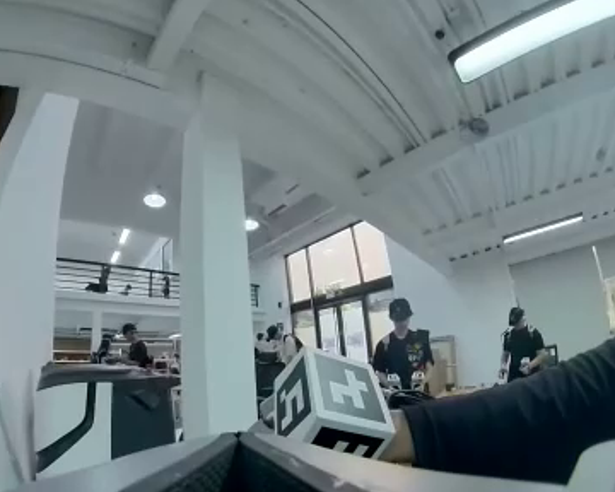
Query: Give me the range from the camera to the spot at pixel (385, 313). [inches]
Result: Maybe 237.7in.
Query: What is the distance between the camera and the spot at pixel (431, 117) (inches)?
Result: Around 78.1in.
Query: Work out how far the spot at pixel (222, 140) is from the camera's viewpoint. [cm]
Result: It's 126.3cm away.
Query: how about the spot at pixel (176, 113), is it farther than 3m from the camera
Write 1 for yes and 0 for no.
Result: 0
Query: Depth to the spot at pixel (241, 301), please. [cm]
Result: 98.2cm or so.
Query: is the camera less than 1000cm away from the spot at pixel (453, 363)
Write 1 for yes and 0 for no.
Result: 1
